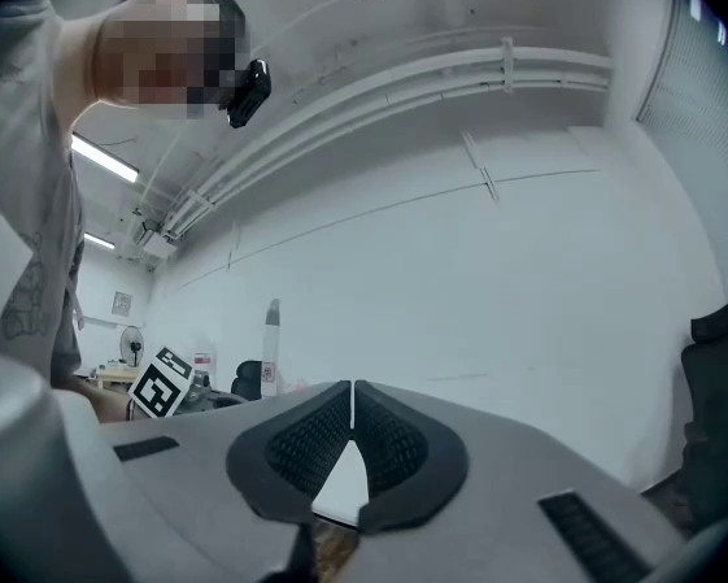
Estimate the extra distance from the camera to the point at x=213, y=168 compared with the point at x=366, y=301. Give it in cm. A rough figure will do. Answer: Approximately 48 centimetres.
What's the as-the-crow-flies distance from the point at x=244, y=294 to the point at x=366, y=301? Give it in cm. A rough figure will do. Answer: Approximately 117 centimetres.
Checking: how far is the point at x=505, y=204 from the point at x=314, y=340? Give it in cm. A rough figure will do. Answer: Approximately 140 centimetres.
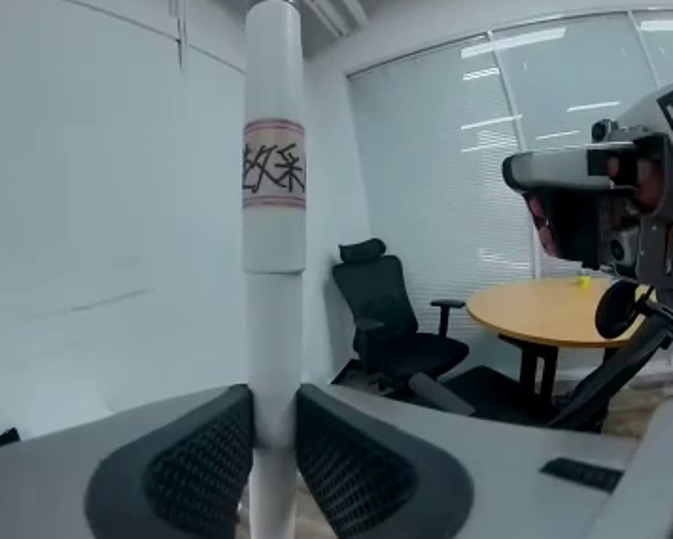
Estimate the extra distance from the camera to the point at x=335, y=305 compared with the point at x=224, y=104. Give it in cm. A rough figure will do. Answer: Approximately 100 centimetres.
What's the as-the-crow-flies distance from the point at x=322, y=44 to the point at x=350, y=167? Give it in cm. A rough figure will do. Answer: Approximately 108 centimetres.
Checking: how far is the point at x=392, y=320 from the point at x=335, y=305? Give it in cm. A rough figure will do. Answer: Approximately 44 centimetres.
